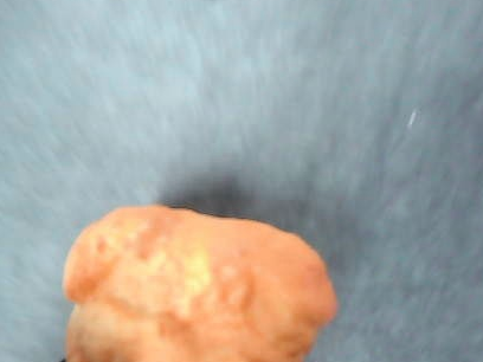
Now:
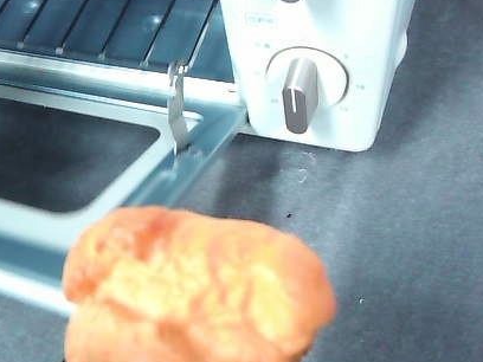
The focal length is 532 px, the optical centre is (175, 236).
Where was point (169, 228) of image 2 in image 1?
moved
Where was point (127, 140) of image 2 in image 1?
out of view
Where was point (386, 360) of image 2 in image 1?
[451, 234]
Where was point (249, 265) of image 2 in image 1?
moved
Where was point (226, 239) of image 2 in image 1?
moved
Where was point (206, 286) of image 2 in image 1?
moved
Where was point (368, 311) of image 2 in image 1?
[425, 143]
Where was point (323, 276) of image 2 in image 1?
moved
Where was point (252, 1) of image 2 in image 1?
out of view
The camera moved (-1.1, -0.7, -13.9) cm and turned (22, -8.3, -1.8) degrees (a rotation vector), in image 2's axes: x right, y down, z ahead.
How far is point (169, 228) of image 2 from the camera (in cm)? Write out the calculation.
Same point in image 1: it moved, so can't triangulate
Estimated depth ≈ 9.6 cm
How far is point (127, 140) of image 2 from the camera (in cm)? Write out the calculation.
Same point in image 1: out of view, so can't triangulate
Estimated depth ≈ 34.5 cm
